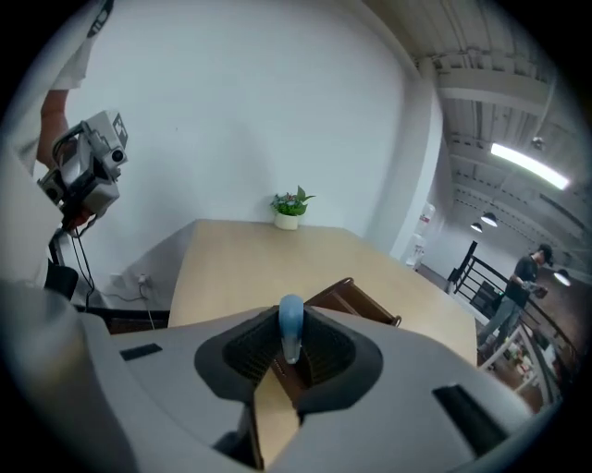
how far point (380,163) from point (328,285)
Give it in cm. roughly 113.7 centimeters
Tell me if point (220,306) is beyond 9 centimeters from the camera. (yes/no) Yes.
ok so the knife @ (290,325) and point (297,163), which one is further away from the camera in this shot Point (297,163) lies farther out.
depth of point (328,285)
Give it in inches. 15.0 inches.
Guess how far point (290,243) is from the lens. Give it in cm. Close to 58.6 centimeters.
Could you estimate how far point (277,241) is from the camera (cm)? I'd say 57.1 centimeters.
